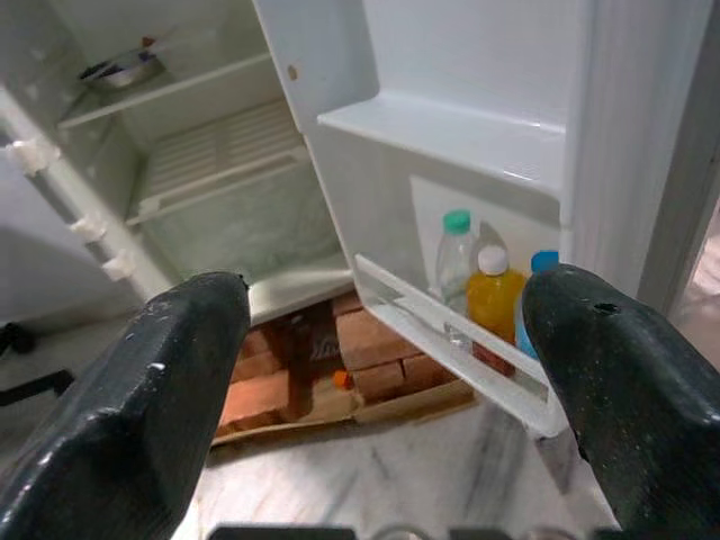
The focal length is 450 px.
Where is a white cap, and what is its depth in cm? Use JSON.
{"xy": [491, 258], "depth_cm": 47.2}
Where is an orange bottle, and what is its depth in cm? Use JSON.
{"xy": [493, 289], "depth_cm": 47.9}
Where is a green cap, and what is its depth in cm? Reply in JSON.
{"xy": [456, 222], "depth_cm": 48.9}
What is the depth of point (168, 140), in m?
0.911
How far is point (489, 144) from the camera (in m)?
0.381
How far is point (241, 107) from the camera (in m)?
0.908
